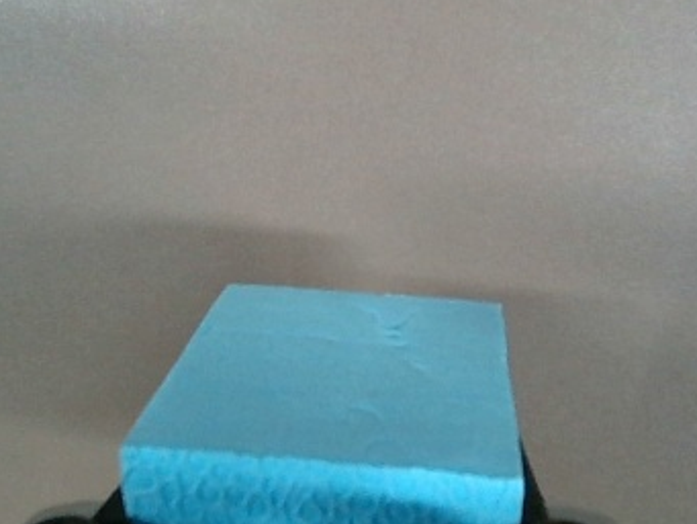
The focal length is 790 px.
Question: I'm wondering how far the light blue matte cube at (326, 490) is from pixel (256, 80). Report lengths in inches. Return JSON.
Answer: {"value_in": 5.8}

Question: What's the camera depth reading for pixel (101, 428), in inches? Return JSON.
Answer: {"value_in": 10.3}

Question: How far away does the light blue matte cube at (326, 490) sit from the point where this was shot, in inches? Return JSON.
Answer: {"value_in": 4.7}

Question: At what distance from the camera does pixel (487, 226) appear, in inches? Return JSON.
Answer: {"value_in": 9.6}

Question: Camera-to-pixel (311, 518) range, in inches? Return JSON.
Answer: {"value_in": 4.7}

